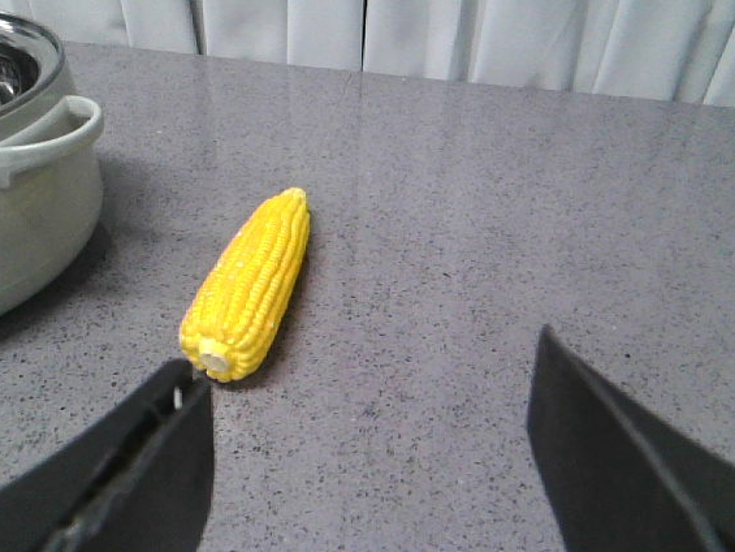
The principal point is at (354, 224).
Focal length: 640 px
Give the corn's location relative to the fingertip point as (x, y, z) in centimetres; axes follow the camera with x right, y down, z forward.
[-6.8, 1.6, 23.5]

